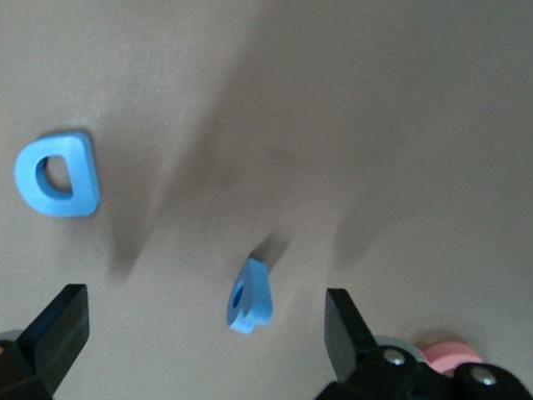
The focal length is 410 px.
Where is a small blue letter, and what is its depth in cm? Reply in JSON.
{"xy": [49, 201], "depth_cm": 15.4}
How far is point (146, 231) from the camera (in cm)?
16.5
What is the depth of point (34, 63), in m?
0.146
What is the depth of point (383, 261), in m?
0.170
